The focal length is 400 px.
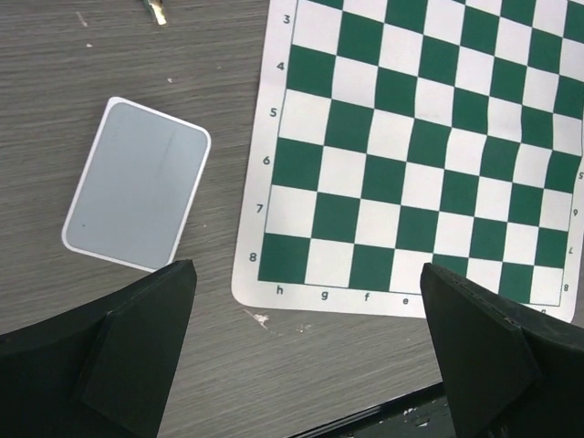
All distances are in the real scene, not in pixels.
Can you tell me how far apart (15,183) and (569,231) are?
18.37 inches

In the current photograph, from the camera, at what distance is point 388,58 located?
32.3 centimetres

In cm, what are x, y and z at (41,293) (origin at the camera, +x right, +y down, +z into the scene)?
(-16.8, 5.0, 27.2)

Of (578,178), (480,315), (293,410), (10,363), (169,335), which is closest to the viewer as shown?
(10,363)

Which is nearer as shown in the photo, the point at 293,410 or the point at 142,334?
the point at 142,334

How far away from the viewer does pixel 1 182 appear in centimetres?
26.6

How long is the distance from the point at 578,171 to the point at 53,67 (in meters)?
0.454

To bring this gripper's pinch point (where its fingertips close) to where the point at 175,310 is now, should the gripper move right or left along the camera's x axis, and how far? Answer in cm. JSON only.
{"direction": "left", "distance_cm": 4.3}

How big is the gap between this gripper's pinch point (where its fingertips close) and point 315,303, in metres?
0.171

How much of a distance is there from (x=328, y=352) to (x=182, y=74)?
0.790ft

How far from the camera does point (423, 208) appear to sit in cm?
33.3

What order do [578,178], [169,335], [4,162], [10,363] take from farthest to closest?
[578,178]
[4,162]
[169,335]
[10,363]

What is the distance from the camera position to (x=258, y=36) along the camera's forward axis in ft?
0.987

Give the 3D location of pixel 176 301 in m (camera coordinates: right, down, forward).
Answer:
(-0.038, 0.027, 0.132)

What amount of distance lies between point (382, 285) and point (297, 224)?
3.51 inches

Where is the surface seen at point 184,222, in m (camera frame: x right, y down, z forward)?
(-0.072, 0.002, 0.270)

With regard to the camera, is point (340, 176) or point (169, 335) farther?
point (340, 176)

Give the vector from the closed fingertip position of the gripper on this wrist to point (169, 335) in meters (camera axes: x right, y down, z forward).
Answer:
(-0.043, 0.017, -0.025)

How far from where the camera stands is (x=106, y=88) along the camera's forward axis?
10.97 inches

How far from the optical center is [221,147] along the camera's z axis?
0.296 m

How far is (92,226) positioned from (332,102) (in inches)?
7.67

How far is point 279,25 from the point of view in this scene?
0.303 metres

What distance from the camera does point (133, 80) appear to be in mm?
282

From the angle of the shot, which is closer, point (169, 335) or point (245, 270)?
point (169, 335)

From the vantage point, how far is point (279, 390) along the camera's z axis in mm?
309

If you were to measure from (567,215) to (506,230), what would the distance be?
0.242 ft

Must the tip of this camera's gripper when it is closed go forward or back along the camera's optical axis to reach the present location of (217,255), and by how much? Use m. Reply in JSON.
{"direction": "forward", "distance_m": 0.148}
